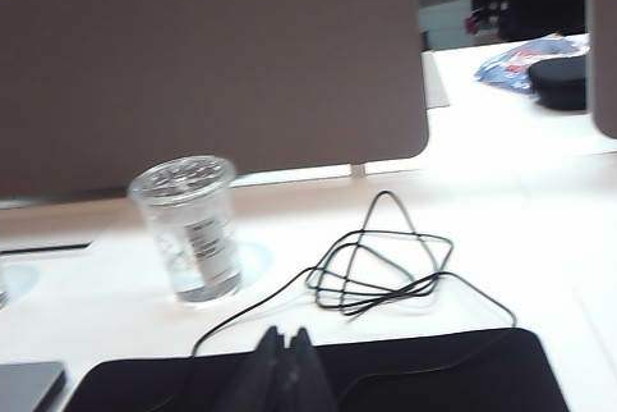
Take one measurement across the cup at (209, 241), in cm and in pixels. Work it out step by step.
Physical span ≈ 13.7 cm
Endpoints: (171, 161), (233, 290)
Apparent span = √((233 - 171)² + (290 - 161)²) = 143 px
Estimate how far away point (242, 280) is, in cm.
57.8
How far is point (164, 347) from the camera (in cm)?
50.1
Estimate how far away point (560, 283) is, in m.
0.510
